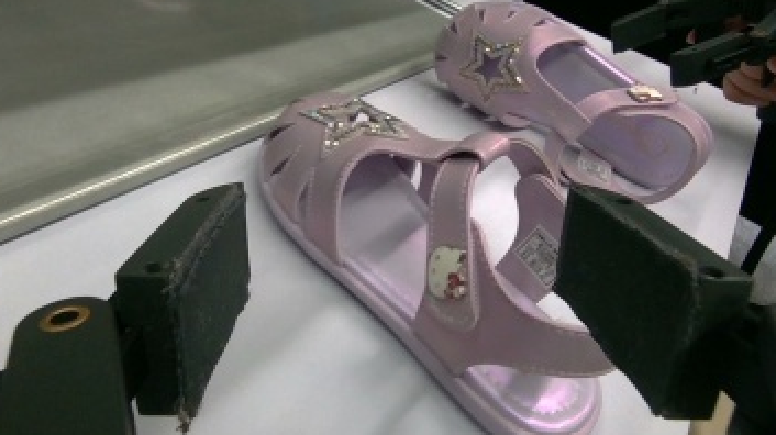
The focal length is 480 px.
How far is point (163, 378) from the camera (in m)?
0.070
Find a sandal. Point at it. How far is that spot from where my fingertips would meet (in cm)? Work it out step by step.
Where the fingertips would meet: at (403, 214), depth ≈ 11.4 cm
Sandal: at (368, 183), depth ≈ 22.3 cm
Forward = object depth - fingertip depth = 22.3 - 11.4 = 10.9 cm
Right of the fingertips ≈ -0.7 cm
Down from the fingertips ≈ -0.7 cm
Total distance = sqrt(forward^2 + right^2 + down^2) = sqrt(10.9^2 + (-0.7)^2 + (-0.7)^2) = 10.9 cm
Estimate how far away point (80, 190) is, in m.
0.189
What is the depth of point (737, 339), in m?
0.067
